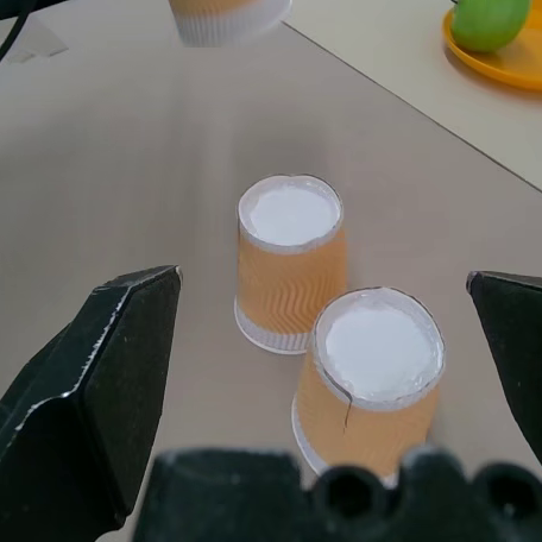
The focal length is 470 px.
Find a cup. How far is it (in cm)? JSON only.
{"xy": [292, 250], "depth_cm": 22.6}
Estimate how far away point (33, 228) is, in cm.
34.1
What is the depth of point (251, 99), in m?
0.456
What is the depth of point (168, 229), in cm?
33.9
